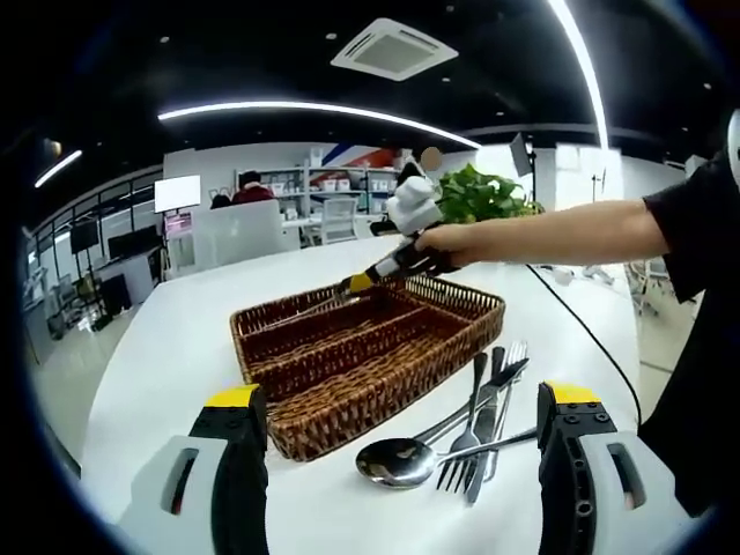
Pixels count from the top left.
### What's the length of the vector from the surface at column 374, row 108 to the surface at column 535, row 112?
The surface at column 374, row 108 and the surface at column 535, row 112 are 258 centimeters apart.

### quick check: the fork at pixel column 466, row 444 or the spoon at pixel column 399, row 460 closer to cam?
Measured from the camera, the closer of the fork at pixel column 466, row 444 and the spoon at pixel column 399, row 460 is the spoon.

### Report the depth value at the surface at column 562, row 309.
The distance from the camera to the surface at column 562, row 309 is 41 centimeters.

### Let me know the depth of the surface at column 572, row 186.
Relative to the camera, the surface at column 572, row 186 sits at a depth of 330 centimeters.

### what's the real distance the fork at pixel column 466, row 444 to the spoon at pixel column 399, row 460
In the real scene, the fork at pixel column 466, row 444 and the spoon at pixel column 399, row 460 are separated by 7 centimeters, point to point.

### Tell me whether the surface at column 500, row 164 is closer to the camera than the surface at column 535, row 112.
no

